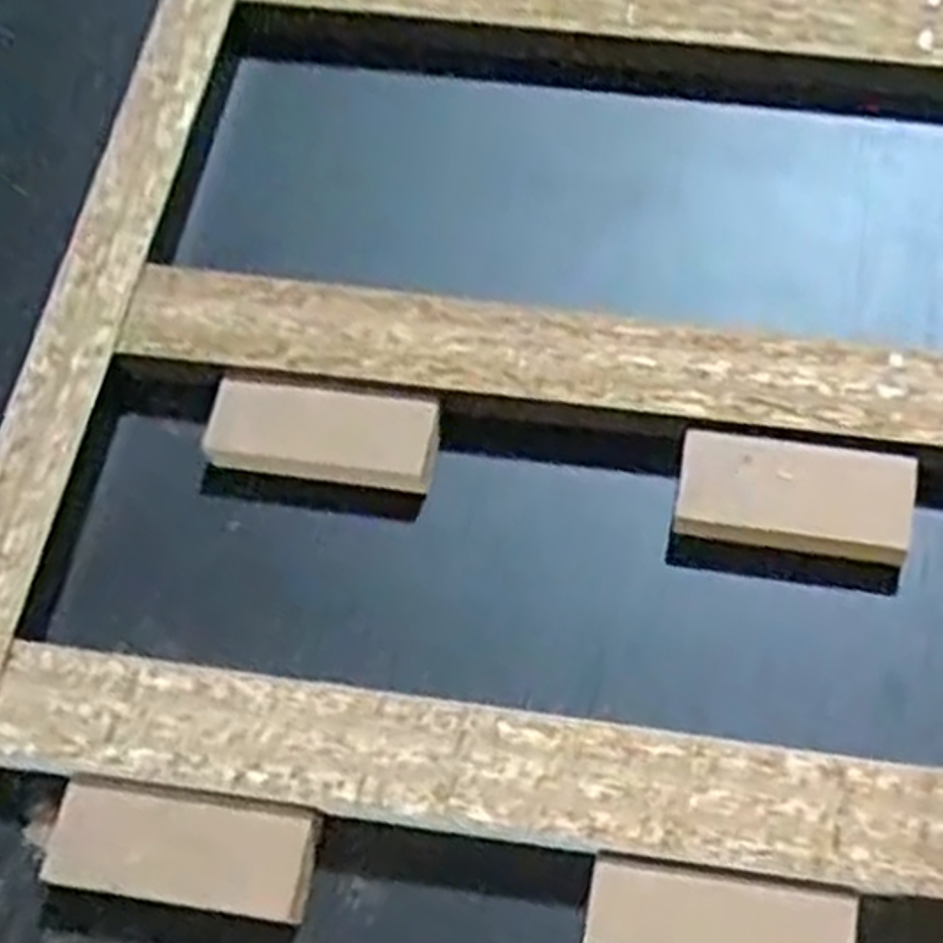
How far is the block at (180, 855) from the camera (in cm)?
40.7
